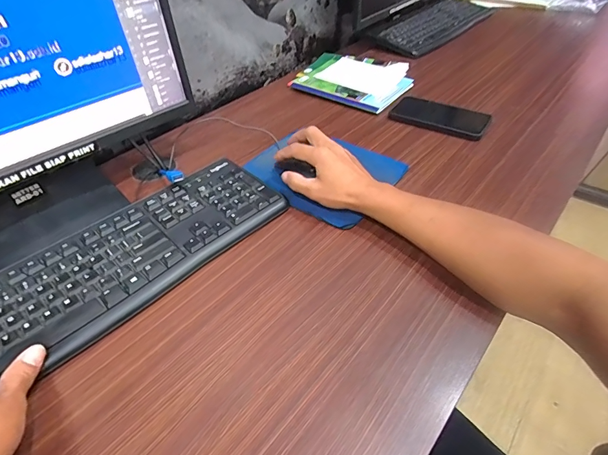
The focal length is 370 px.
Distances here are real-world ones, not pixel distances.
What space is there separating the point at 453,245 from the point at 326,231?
150 millimetres

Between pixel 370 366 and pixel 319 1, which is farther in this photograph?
pixel 319 1

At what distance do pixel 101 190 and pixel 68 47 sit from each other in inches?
7.59

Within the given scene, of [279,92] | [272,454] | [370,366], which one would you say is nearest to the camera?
[272,454]

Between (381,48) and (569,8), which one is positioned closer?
(381,48)

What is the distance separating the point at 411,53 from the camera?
0.874 metres

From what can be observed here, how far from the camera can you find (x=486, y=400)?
108.2 centimetres

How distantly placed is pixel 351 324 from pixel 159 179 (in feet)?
1.201

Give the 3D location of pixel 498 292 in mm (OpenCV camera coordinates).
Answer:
(193, 64, 364)

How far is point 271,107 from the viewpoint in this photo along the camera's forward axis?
31.14 inches

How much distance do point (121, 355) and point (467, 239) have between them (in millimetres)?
361

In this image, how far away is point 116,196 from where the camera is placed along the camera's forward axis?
0.524 meters

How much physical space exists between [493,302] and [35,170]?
1.782 feet

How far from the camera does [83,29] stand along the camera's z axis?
42.1 centimetres

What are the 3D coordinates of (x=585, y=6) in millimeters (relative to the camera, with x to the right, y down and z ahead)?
(949, -746, 1237)

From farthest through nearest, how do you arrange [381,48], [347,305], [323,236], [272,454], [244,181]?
[381,48], [244,181], [323,236], [347,305], [272,454]

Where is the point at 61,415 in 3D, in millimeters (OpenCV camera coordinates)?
(-209, 162, 315)

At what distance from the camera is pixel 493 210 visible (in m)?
0.712

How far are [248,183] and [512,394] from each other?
1040mm

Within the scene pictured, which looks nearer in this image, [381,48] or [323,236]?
[323,236]

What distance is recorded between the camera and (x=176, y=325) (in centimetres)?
37.5

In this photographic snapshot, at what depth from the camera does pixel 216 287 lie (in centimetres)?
40.6

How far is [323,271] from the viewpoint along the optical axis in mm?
416
